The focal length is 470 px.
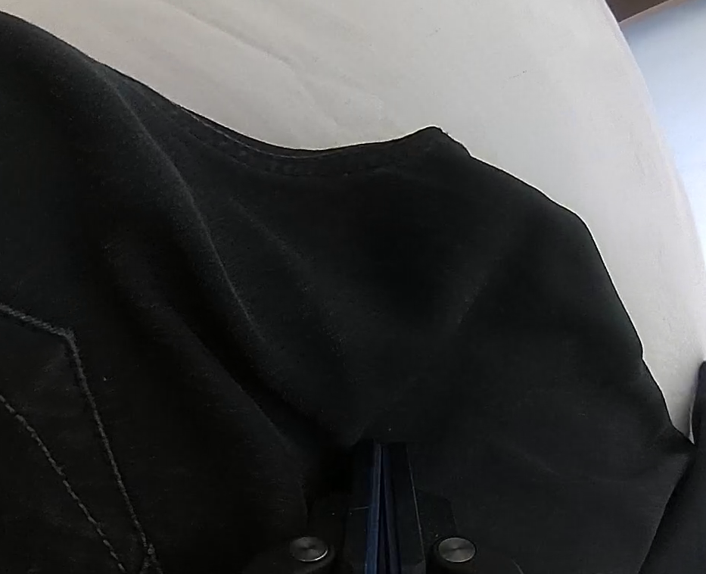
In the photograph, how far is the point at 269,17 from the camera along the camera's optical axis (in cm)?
17.4

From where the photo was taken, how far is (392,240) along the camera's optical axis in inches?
5.76

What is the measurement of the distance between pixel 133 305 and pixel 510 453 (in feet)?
0.458

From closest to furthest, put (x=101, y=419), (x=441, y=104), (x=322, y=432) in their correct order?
1. (x=101, y=419)
2. (x=322, y=432)
3. (x=441, y=104)

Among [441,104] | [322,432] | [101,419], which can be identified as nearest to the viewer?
[101,419]

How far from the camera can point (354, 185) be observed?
144mm

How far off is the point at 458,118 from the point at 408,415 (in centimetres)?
16.4

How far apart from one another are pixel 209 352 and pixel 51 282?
1.62 inches

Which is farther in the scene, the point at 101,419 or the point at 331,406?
the point at 331,406

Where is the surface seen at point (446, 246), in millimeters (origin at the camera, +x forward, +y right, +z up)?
(151, 30, 14)

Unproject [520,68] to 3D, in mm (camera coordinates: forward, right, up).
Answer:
(306, 120, 166)

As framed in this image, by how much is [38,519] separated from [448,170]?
0.154 meters

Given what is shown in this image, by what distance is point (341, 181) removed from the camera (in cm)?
14.3

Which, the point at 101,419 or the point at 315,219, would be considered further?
the point at 315,219

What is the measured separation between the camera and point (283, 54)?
17.3 cm

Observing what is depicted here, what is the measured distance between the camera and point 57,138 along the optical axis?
0.094 meters

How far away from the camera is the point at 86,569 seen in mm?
72

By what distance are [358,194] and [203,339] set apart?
6.7 cm

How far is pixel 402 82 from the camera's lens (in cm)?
21.2

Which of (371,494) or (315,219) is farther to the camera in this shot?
(315,219)

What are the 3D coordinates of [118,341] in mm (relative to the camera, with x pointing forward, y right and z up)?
(94, -52, -11)

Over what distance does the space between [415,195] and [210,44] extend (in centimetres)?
9.7

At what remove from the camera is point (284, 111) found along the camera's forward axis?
16.6 centimetres
